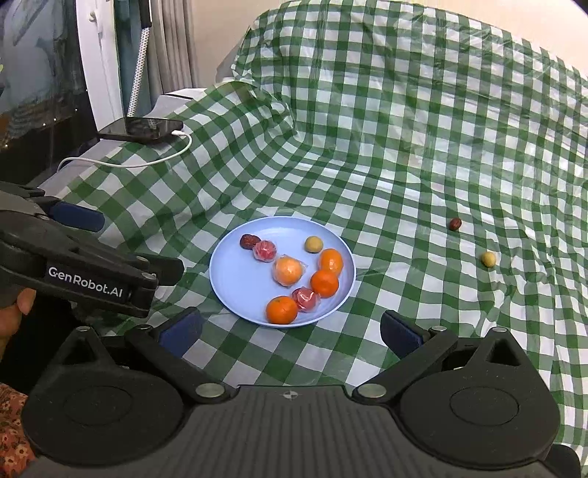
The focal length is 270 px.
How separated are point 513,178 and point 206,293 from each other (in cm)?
70.6

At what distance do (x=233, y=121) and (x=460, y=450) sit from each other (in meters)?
0.577

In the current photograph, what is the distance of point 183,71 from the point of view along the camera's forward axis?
33.52 inches

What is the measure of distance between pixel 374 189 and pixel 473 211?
23.0 centimetres

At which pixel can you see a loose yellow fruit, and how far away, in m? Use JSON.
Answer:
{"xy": [488, 258], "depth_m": 0.392}

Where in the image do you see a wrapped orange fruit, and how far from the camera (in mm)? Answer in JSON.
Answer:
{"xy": [287, 271], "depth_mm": 358}

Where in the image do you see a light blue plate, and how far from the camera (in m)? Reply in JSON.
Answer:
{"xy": [235, 291], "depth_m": 0.361}

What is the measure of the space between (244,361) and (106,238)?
0.222m

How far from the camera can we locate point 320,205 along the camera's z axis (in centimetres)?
51.2

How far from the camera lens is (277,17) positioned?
0.552 meters

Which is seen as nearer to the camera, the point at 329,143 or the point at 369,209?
the point at 369,209

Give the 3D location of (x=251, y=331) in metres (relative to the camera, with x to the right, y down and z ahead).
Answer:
(-0.049, 0.105, 0.322)

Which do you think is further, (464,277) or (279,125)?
(279,125)

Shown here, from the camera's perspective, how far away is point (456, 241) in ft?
1.446

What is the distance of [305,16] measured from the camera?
0.530 meters

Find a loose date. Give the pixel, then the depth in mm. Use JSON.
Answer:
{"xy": [455, 223], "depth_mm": 453}

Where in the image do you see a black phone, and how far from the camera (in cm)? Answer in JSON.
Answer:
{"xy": [142, 129], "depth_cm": 38.3}

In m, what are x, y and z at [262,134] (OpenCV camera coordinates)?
(-0.069, -0.253, 0.592)

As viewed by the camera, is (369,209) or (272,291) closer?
(272,291)

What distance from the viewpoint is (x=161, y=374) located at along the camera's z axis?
0.206ft

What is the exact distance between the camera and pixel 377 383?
2.36 inches

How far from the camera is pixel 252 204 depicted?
50.8cm
